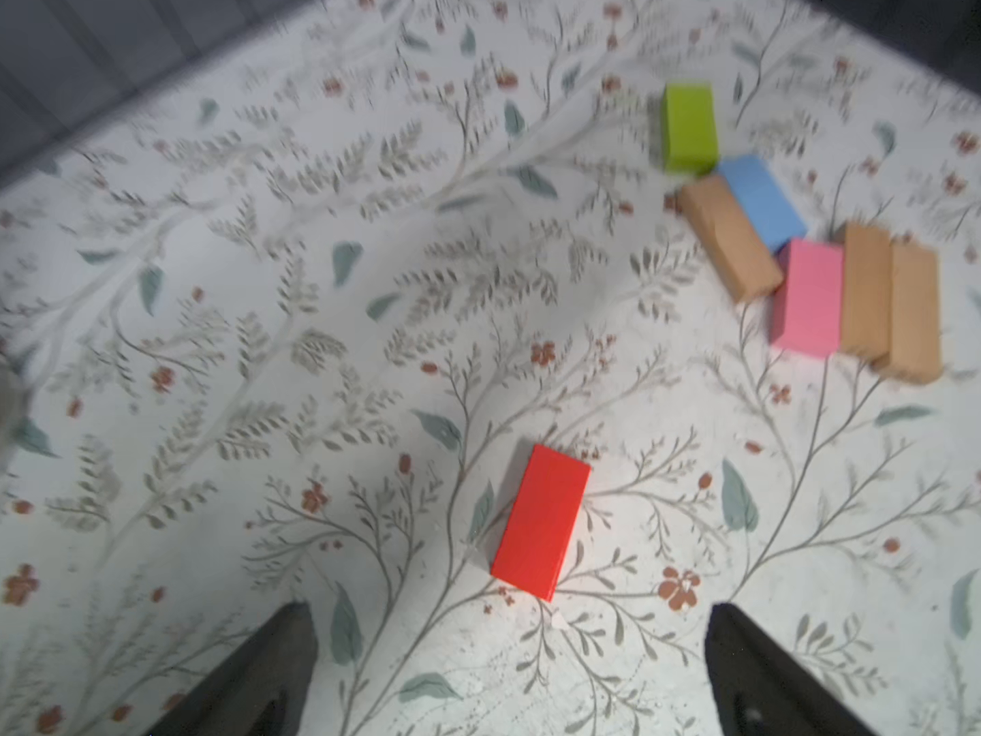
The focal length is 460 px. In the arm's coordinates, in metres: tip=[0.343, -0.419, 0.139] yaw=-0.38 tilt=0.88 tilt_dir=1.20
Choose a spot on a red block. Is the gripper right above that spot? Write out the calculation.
Red block: at (539, 520)
Going straight down, the gripper lands at: (510, 599)
Offset right in the picture ≈ 0.014 m
Offset up in the picture ≈ 0.032 m
Picture right, in the arm's axes = (cos(yaw), sin(yaw)) = (cos(-0.38), sin(-0.38)) = (0.929, -0.371)
Picture up, in the arm's axes = (-sin(yaw), cos(yaw)) = (0.371, 0.929)
Move = offset right × picture right + offset up × picture up = 0.014 × (0.929, -0.371) + 0.032 × (0.371, 0.929) = (0.025, 0.025) m
New position = tip + move = (0.343, -0.419) + (0.025, 0.025) = (0.368, -0.394) m
Length of the move = √(0.025² + 0.025²) = 0.035 m
Lined up (within 0.02 m)? 0.035 ≥ 0.02, so no
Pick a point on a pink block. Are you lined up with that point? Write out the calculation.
Pink block: at (808, 297)
Going straight down, the gripper lands at: (510, 599)
Offset right in the picture ≈ 0.163 m
Offset up in the picture ≈ 0.137 m
Picture right, in the arm's axes = (cos(yaw), sin(yaw)) = (cos(-0.38), sin(-0.38)) = (0.929, -0.371)
Picture up, in the arm's axes = (-sin(yaw), cos(yaw)) = (0.371, 0.929)
Move = offset right × picture right + offset up × picture up = 0.163 × (0.929, -0.371) + 0.137 × (0.371, 0.929) = (0.202, 0.067) m
New position = tip + move = (0.343, -0.419) + (0.202, 0.067) = (0.545, -0.352) m
Length of the move = √(0.202² + 0.067²) = 0.213 m
Lined up (within 0.02 m)? 0.213 ≥ 0.02, so no
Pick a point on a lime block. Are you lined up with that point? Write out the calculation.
Lime block: at (689, 127)
Going straight down, the gripper lands at: (510, 599)
Offset right in the picture ≈ 0.117 m
Offset up in the picture ≈ 0.254 m
Picture right, in the arm's axes = (cos(yaw), sin(yaw)) = (cos(-0.38), sin(-0.38)) = (0.929, -0.371)
Picture up, in the arm's axes = (-sin(yaw), cos(yaw)) = (0.371, 0.929)
Move = offset right × picture right + offset up × picture up = 0.117 × (0.929, -0.371) + 0.254 × (0.371, 0.929) = (0.203, 0.193) m
New position = tip + move = (0.343, -0.419) + (0.203, 0.193) = (0.546, -0.226) m
Length of the move = √(0.203² + 0.193²) = 0.280 m
Lined up (within 0.02 m)? 0.280 ≥ 0.02, so no
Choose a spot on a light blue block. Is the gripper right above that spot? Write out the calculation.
Light blue block: at (761, 202)
Going straight down, the gripper lands at: (510, 599)
Offset right in the picture ≈ 0.150 m
Offset up in the picture ≈ 0.198 m
Picture right, in the arm's axes = (cos(yaw), sin(yaw)) = (cos(-0.38), sin(-0.38)) = (0.929, -0.371)
Picture up, in the arm's axes = (-sin(yaw), cos(yaw)) = (0.371, 0.929)
Move = offset right × picture right + offset up × picture up = 0.150 × (0.929, -0.371) + 0.198 × (0.371, 0.929) = (0.213, 0.128) m
New position = tip + move = (0.343, -0.419) + (0.213, 0.128) = (0.556, -0.291) m
Length of the move = √(0.213² + 0.128²) = 0.249 m
Lined up (within 0.02 m)? 0.249 ≥ 0.02, so no
